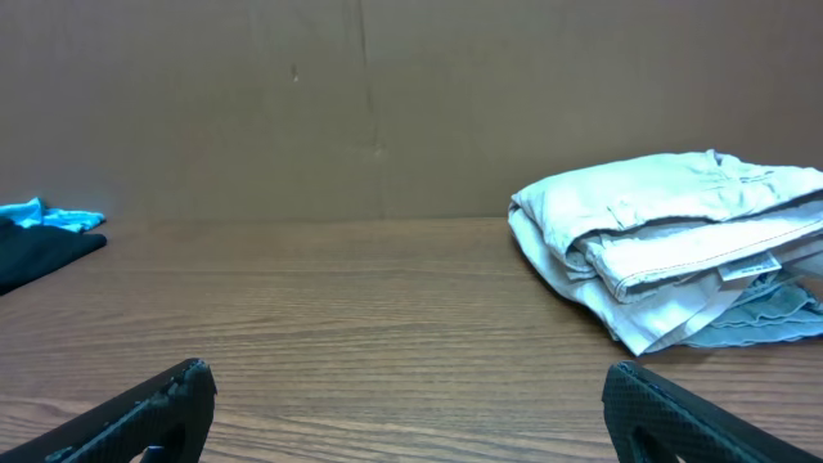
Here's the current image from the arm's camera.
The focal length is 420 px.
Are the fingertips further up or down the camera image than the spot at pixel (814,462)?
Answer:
Up
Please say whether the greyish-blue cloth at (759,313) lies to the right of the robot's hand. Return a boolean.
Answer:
True
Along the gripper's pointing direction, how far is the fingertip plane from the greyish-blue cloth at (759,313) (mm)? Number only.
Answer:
227
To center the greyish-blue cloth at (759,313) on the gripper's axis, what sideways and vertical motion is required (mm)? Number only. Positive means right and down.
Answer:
(304, 143)
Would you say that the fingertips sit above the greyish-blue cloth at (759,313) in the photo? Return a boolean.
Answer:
False
